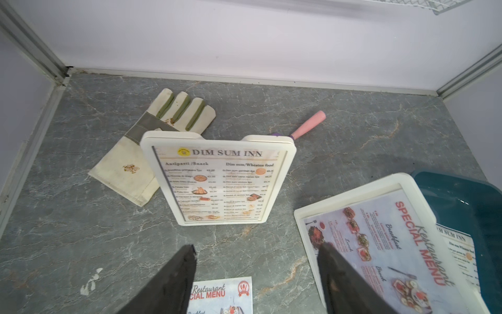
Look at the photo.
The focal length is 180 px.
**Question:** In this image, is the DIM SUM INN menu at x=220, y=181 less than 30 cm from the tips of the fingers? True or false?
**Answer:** True.

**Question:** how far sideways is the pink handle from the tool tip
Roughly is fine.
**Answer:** 17 cm right.

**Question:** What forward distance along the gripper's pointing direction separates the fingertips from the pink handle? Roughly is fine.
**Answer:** Close to 38 cm.

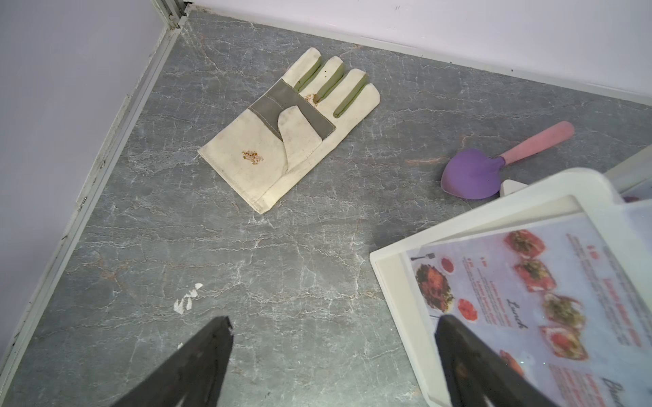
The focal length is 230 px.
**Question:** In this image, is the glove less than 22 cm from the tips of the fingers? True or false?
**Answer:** False.

